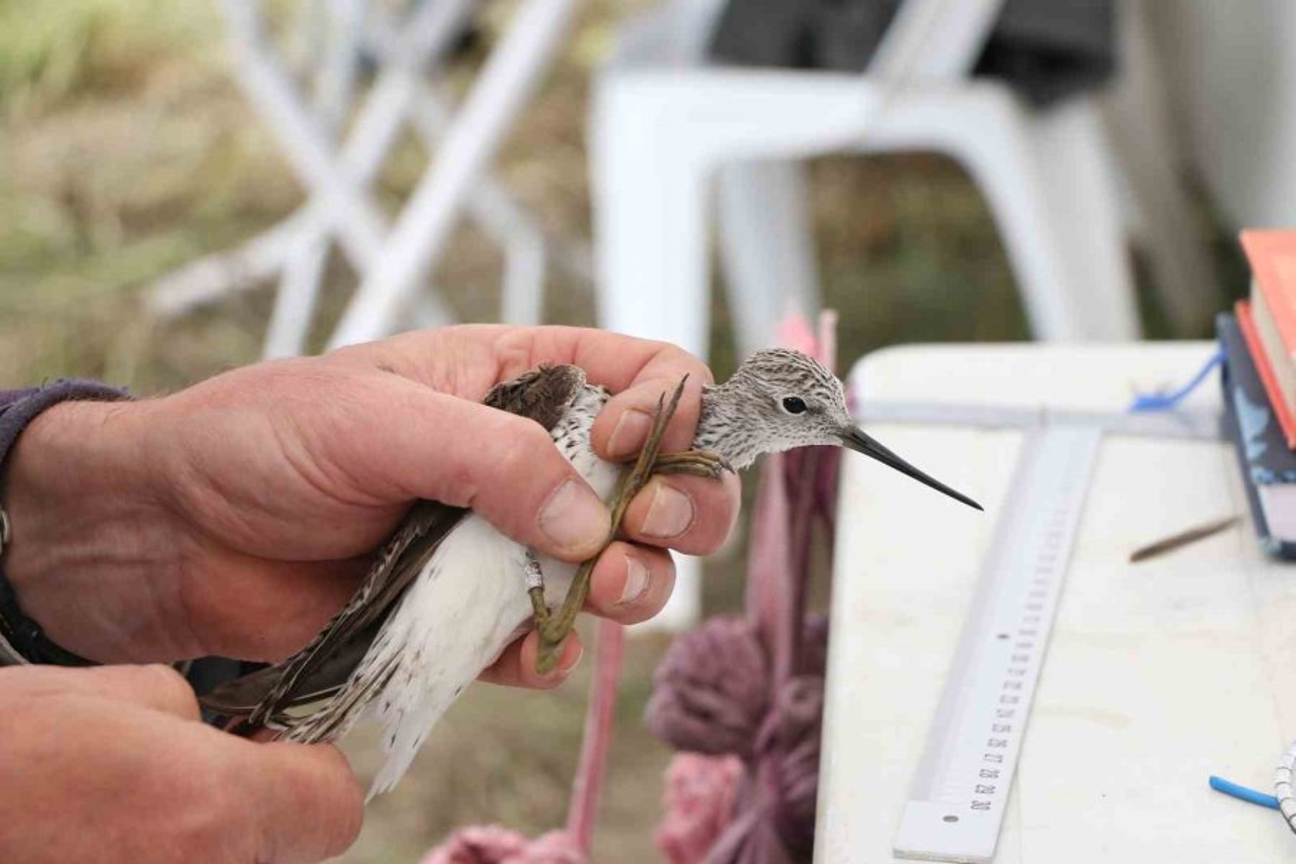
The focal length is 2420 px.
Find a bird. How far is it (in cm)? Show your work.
Location: (506, 579)
Edges: (235, 729), (822, 366)
Apparent span = √((822 − 235)² + (729 − 366)²) = 690 px
True span ≈ 18.0 cm
Depth = focal length × true span ÷ apparent span = 2420 × 18.0 ÷ 690 = 63.1 cm
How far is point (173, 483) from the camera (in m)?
0.686
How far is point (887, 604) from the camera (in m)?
0.669
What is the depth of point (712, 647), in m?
0.707
